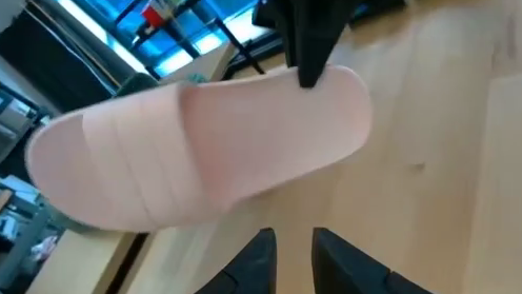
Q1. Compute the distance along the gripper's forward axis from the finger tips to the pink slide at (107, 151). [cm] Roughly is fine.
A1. 21

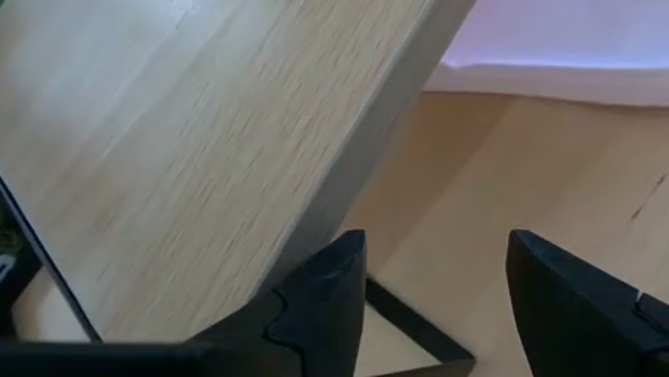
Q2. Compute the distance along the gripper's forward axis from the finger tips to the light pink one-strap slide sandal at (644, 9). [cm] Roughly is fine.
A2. 13

